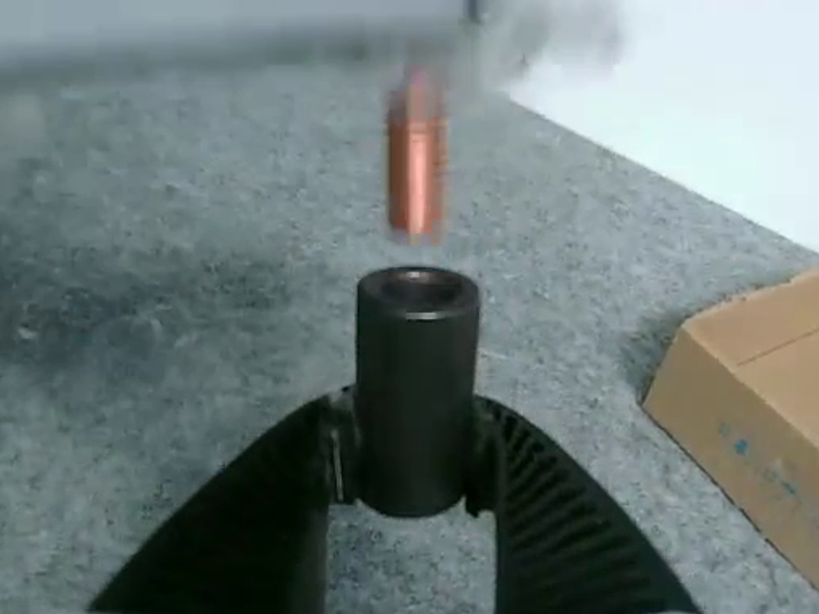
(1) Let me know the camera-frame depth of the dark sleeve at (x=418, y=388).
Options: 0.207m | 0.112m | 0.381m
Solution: 0.112m
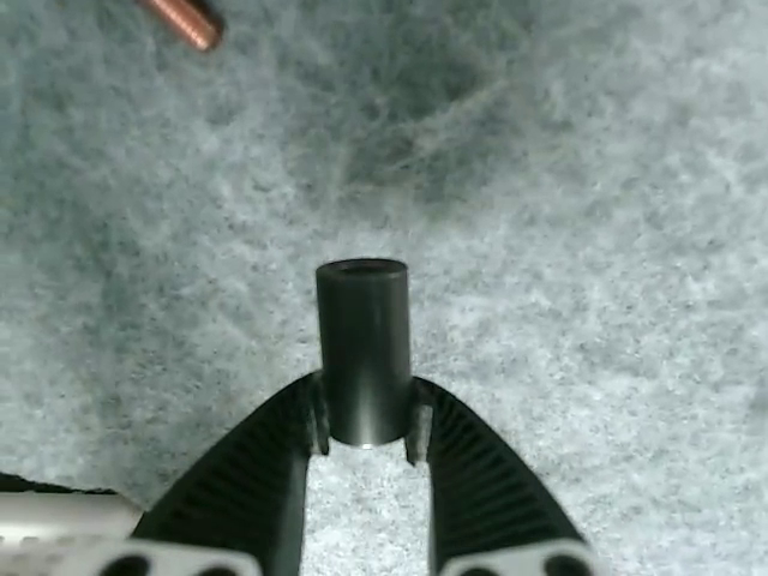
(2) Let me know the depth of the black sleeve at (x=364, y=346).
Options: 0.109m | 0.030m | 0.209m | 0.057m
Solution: 0.109m
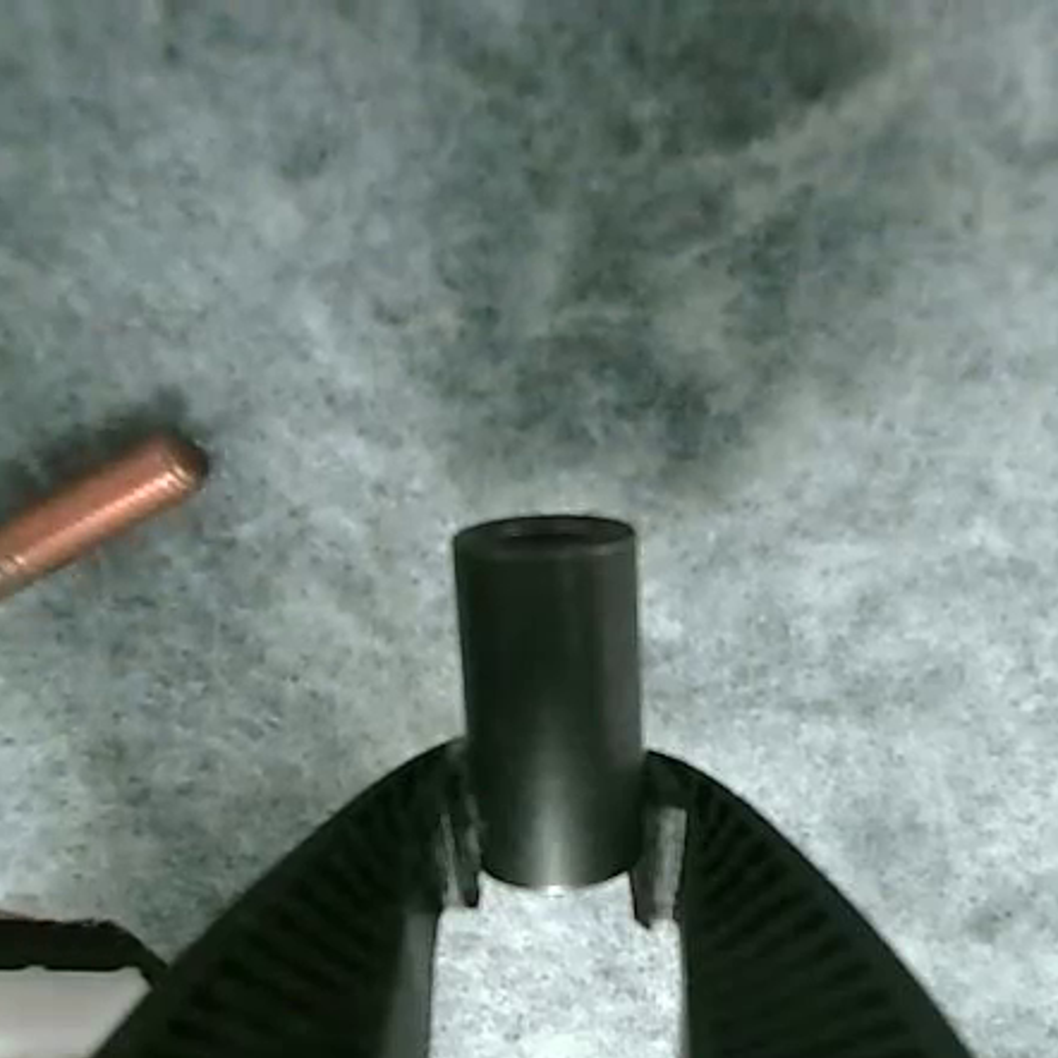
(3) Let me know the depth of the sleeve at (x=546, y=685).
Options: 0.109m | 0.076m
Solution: 0.109m
